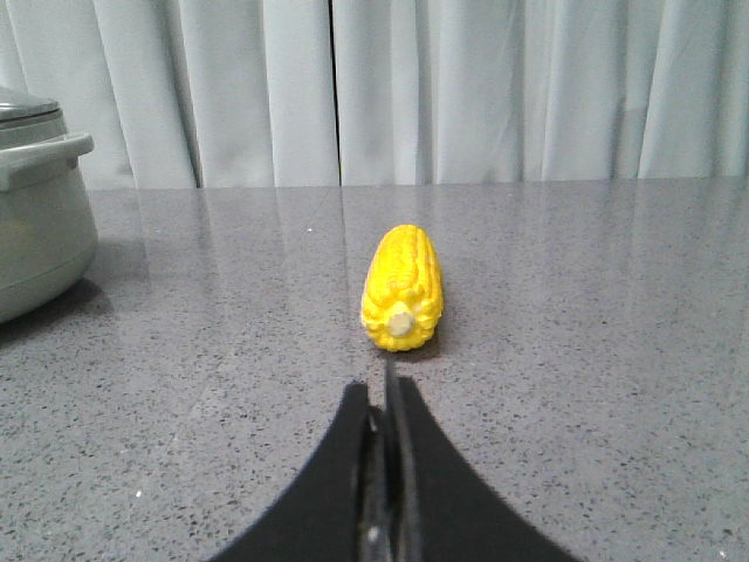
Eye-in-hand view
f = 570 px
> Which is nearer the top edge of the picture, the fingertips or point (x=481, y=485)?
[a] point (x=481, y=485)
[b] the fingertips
b
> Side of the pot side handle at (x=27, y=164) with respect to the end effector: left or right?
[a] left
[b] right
a
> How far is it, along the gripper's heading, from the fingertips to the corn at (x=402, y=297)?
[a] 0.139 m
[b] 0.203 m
b
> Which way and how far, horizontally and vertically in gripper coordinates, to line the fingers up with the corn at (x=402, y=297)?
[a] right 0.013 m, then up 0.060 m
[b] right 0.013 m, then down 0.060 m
b
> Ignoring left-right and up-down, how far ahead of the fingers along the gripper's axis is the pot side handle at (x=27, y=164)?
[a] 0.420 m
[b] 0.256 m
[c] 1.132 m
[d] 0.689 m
b
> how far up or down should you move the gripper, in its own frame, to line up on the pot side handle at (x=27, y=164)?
Up 0.005 m.
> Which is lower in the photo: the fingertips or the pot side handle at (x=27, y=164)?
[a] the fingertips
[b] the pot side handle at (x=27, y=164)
a
